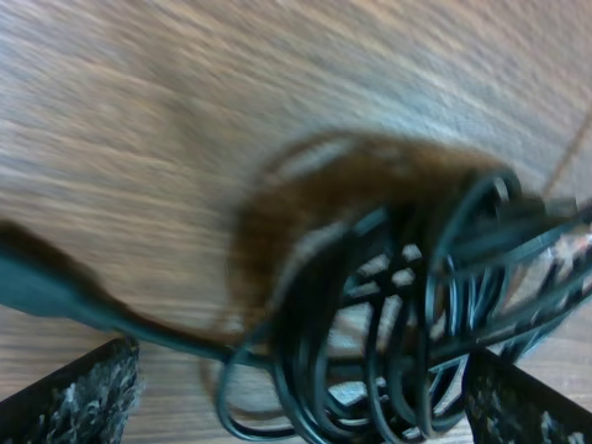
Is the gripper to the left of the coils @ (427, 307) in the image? Yep
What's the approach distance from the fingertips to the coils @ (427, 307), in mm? 8 mm
